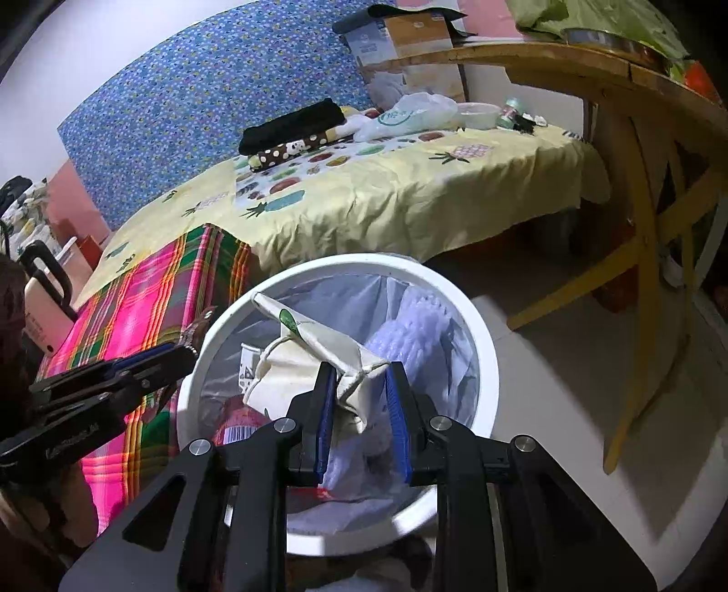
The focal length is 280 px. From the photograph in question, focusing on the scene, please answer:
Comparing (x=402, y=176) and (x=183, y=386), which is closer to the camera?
(x=183, y=386)

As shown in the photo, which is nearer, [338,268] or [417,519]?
[417,519]

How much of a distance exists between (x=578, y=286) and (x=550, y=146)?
420mm

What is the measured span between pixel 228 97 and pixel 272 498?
1500 mm

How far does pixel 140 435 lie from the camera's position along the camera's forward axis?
17.5 centimetres

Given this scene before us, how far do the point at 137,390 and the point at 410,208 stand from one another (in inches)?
21.61

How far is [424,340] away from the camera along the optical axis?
0.591 feet

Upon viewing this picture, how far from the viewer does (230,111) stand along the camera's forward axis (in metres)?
1.026

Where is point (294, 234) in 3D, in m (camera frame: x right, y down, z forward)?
(-0.121, -0.133, 0.534)

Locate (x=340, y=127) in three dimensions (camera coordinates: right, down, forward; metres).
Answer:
(-0.060, -0.659, 0.911)

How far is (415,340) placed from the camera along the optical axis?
178 mm

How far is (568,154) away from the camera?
1.707 ft

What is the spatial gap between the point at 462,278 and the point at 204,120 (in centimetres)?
135.8

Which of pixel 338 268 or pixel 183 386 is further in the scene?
pixel 338 268

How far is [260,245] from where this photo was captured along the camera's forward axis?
0.527 m

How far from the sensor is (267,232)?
53.6 centimetres

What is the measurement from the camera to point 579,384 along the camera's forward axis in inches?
21.38
